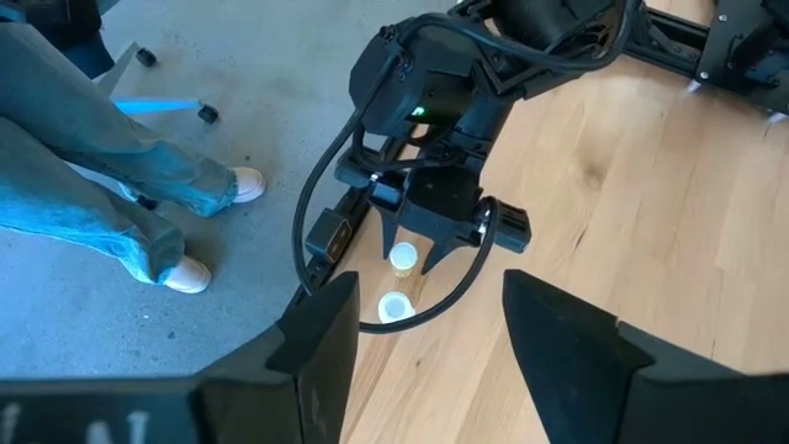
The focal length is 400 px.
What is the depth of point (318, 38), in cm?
161.4
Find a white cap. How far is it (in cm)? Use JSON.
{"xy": [396, 308], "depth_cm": 37.6}
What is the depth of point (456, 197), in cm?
30.9
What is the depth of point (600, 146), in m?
0.501
